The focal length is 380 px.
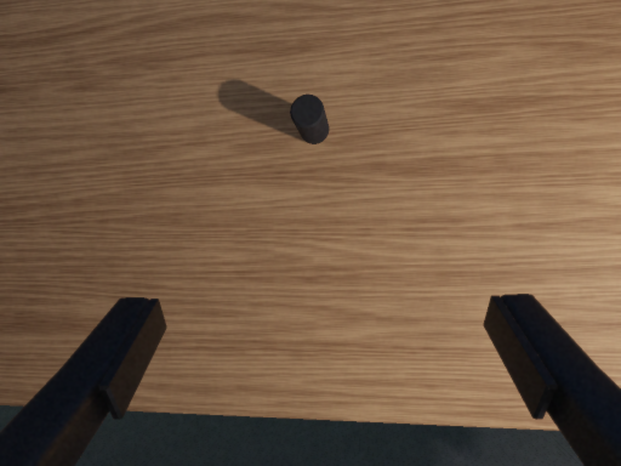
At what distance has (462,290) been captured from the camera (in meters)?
0.263

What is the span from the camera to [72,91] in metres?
0.310

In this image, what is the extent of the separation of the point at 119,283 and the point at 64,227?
6.7cm

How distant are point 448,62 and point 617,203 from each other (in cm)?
14.9

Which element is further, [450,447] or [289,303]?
[450,447]

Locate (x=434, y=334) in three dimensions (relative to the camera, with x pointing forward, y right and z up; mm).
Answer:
(264, 87, -71)

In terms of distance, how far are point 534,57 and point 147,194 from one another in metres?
0.302

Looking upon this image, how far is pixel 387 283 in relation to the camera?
0.885 feet

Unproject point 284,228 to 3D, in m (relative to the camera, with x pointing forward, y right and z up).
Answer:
(0.282, -0.020, 0.003)

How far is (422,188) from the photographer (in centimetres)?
26.9

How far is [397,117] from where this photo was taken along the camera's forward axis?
273mm

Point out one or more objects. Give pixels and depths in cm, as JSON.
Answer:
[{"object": "cylinder", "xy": [309, 118], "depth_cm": 24.0}]

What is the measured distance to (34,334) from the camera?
306mm

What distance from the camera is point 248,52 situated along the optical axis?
11.45 inches

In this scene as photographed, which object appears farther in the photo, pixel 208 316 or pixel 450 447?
pixel 450 447

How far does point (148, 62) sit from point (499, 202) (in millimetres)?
289

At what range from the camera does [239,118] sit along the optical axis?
290 mm
